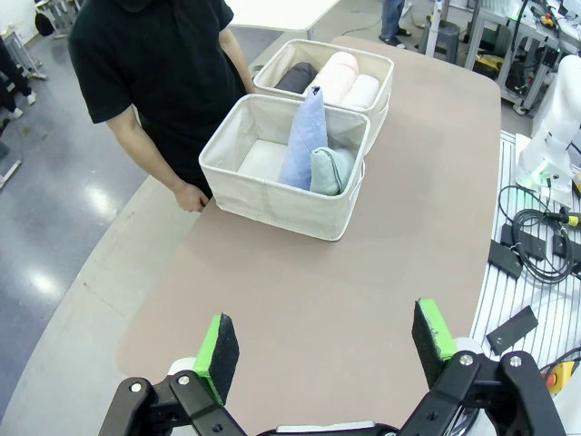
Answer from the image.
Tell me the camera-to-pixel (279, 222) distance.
25.3 in.
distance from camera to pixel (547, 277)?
25.9 in.
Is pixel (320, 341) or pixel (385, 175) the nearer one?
Pixel (320, 341).
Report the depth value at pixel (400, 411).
18.3 in.
